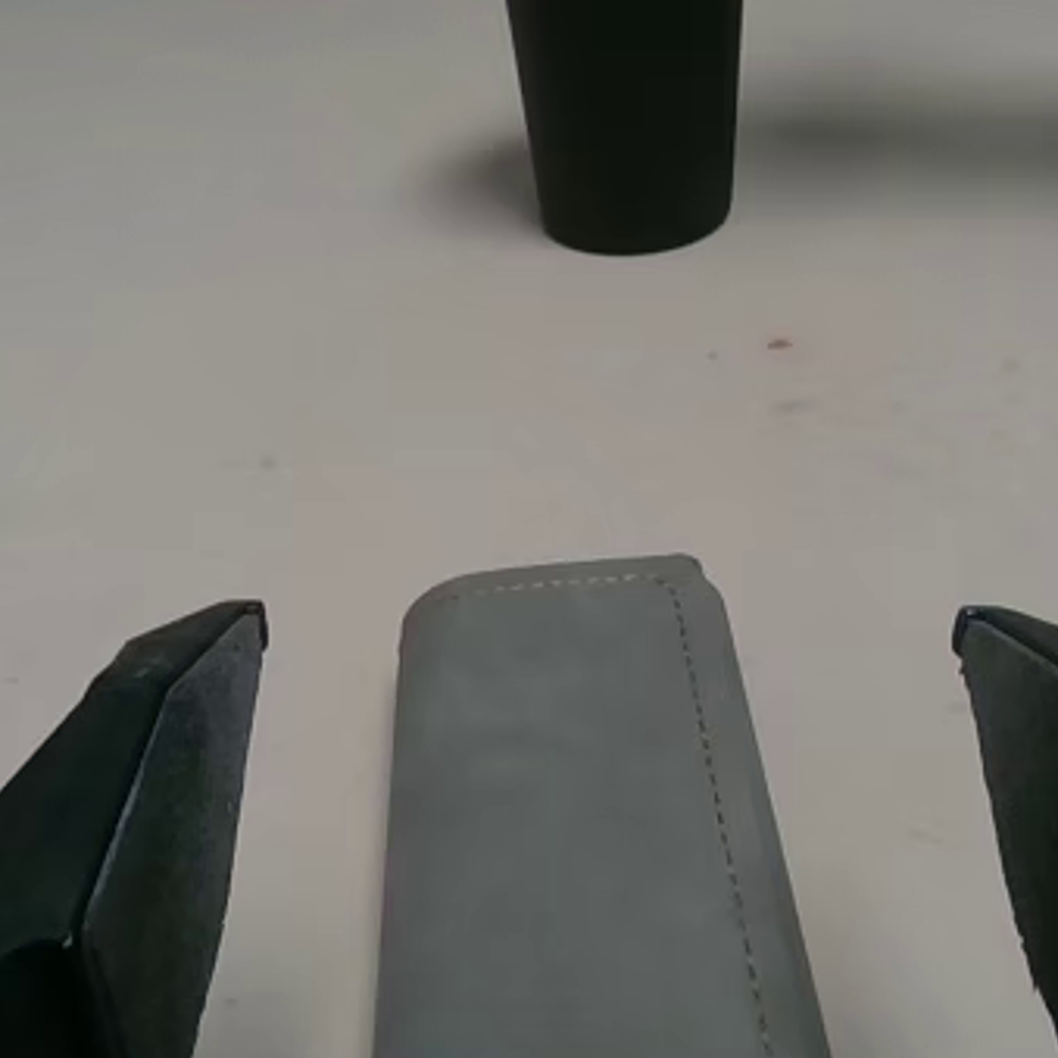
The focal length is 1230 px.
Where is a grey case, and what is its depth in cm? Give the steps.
Location: (594, 950)
Endpoints: (386, 885), (778, 850)
Span in pixels = sqrt((778 - 386)^2 + (885 - 850)^2) = 394 px
True span: about 5.6 cm
Depth = focal length * true span / span in pixels = 1230 * 5.6 / 394 = 17.5 cm
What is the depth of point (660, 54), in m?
0.33
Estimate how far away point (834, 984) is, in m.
0.18
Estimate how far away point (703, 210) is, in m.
0.37
